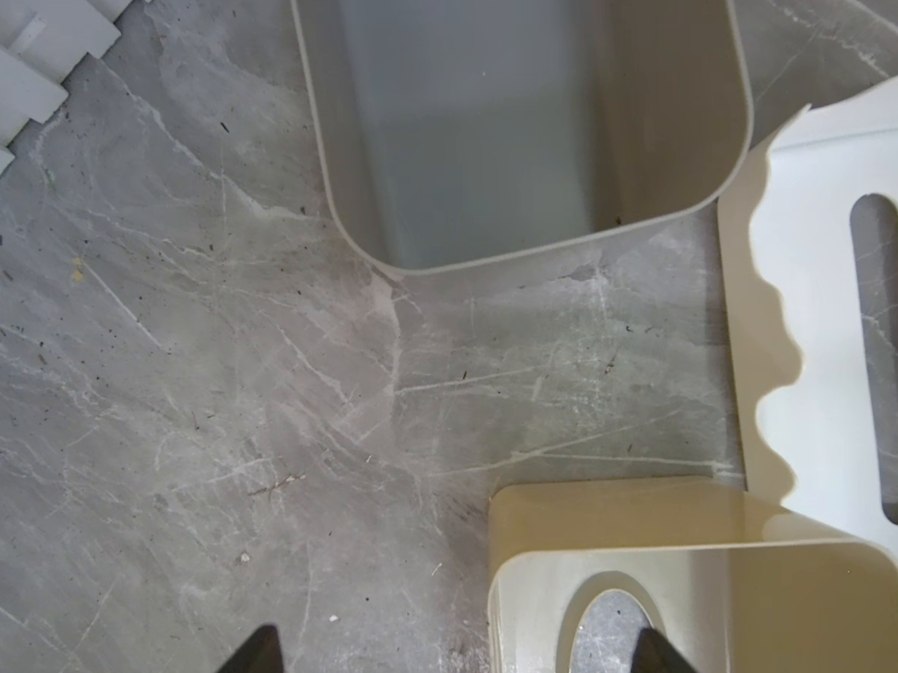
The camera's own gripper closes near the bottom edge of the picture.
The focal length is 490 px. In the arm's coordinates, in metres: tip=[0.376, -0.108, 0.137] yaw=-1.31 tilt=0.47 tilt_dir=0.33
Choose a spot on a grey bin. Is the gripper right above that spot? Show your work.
Grey bin: pixel (529, 95)
Spot straight below the gripper: (459, 494)
Offset right in the picture ~ 0.033 m
Offset up in the picture ~ 0.171 m
Picture right, in the arm's axes = (cos(yaw), sin(yaw)) = (cos(-1.31), sin(-1.31)) = (0.258, -0.966)
Picture up, in the arm's axes = (-sin(yaw), cos(yaw)) = (0.966, 0.258)
Move = offset right * picture right + offset up * picture up = 0.033 * (0.258, -0.966) + 0.171 * (0.966, 0.258) = (0.174, 0.012) m
Goal = tip + move = (0.376, -0.108) + (0.174, 0.012) = (0.550, -0.096) m
Length of the move = sqrt(0.174**2 + 0.012**2) = 0.174 m
Lined up (within 0.02 m)? 0.174 >= 0.02, so no
